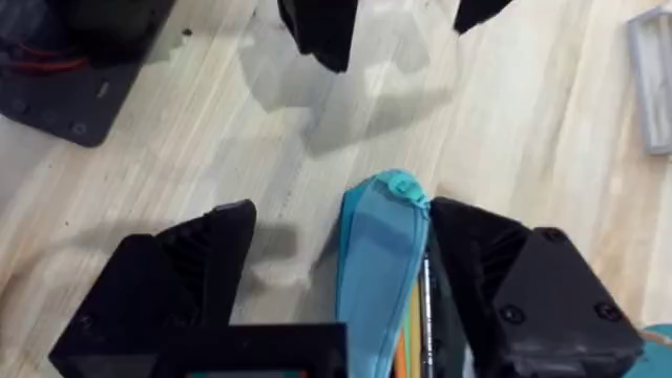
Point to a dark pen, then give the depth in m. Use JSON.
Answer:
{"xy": [425, 305], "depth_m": 0.332}

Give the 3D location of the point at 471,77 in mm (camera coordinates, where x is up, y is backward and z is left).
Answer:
(115, -416, -142)

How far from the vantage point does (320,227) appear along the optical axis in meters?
0.345

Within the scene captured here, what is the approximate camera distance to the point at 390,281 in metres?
0.277

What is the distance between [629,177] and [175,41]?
0.537 metres

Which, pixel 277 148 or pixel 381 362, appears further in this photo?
pixel 277 148

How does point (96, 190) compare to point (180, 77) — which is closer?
point (96, 190)

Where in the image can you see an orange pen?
[400,357]

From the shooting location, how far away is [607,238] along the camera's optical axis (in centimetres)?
46.0

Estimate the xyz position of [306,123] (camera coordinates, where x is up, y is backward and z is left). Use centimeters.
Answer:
(5.5, -35.0, 3.2)

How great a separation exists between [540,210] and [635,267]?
0.532 ft

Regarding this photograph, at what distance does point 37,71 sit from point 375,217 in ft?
0.883

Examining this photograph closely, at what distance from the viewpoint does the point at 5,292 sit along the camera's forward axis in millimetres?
267

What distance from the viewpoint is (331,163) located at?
35.4 centimetres

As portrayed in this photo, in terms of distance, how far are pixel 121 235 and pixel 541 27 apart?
0.493 meters

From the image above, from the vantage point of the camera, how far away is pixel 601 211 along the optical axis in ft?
1.511

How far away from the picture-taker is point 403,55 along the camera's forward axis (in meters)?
0.390

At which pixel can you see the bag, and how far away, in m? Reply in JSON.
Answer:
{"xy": [383, 273], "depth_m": 0.284}

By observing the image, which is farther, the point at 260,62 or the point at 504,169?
the point at 504,169

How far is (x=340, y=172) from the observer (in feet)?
1.169
